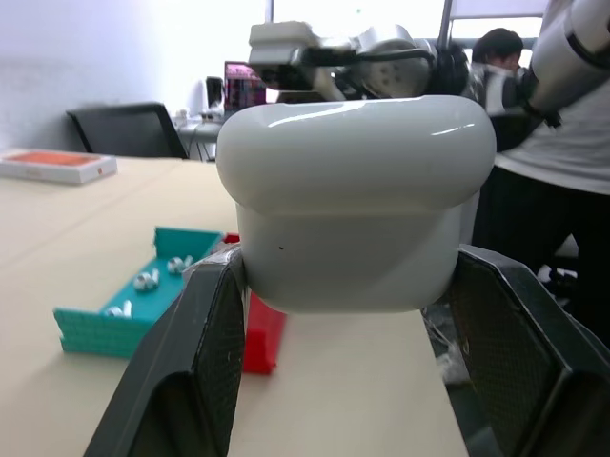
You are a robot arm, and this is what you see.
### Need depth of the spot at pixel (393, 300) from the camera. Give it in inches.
3.5 in

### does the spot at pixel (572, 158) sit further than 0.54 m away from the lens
yes

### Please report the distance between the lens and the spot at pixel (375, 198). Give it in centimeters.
7.3 cm

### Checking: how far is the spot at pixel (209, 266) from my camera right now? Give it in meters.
0.084 m

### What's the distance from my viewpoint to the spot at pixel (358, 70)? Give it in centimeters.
34.0 cm

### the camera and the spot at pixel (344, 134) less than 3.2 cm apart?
no

